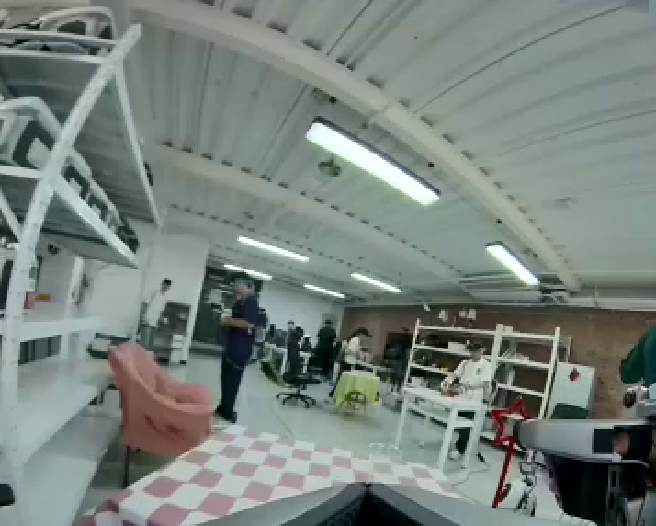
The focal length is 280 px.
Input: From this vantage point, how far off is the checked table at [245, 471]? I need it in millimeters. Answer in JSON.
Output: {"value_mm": 583}
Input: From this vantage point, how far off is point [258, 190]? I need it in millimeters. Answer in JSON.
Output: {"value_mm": 3674}
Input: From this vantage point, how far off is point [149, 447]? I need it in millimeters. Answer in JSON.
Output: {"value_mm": 1308}
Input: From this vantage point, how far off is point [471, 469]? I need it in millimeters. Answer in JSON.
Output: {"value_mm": 2257}
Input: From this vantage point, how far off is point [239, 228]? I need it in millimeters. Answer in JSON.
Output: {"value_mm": 5620}
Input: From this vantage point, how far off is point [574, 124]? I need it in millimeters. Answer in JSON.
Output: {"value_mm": 1506}
